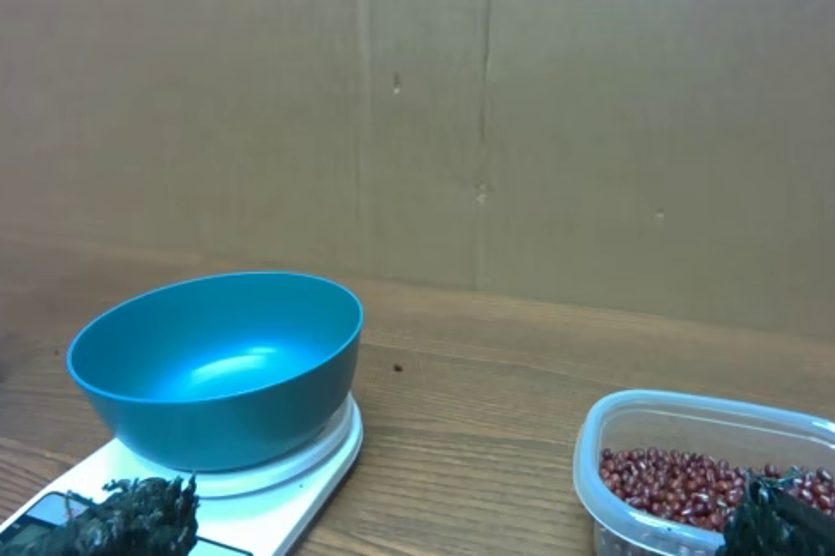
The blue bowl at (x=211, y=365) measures 0.15 m across.
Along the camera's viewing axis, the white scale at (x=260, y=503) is 0.31 m out.
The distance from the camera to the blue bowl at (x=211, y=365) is 0.40 m.
